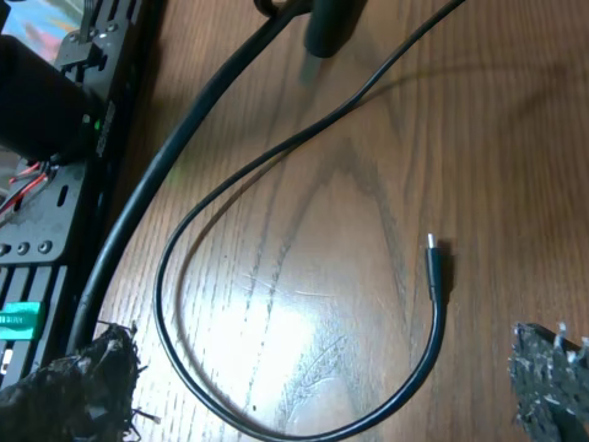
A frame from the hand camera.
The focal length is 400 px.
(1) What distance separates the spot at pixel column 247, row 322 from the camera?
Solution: 0.220 m
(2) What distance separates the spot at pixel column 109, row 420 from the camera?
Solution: 0.087 m
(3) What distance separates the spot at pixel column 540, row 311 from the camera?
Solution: 0.170 m
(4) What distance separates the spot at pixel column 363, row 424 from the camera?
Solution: 0.179 m
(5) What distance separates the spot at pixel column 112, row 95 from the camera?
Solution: 0.295 m
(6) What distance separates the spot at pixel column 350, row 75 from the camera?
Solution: 0.254 m
